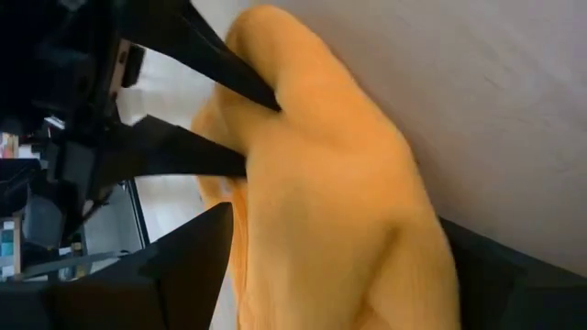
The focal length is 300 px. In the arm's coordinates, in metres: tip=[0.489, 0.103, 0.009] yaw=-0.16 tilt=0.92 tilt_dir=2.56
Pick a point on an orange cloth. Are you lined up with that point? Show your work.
Orange cloth: at (339, 202)
Where the gripper would land if it went straight down: (323, 215)
Gap right in the picture ≈ 0.017 m
Gap up in the picture ≈ 0.009 m
Picture right, in the arm's axes = (cos(yaw), sin(yaw)) = (cos(-0.16), sin(-0.16)) = (0.987, -0.159)
Picture up, in the arm's axes = (-sin(yaw), cos(yaw)) = (0.159, 0.987)
Move = gap right × picture right + gap up × picture up = 0.017 × (0.987, -0.159) + 0.009 × (0.159, 0.987) = (0.018, 0.006) m
Target = tip + move = (0.489, 0.103) + (0.018, 0.006) = (0.507, 0.109) m
Distance to move = √(0.018² + 0.006²) = 0.019 m
Lined up (within 0.02 m)? 0.019 < 0.02, so yes
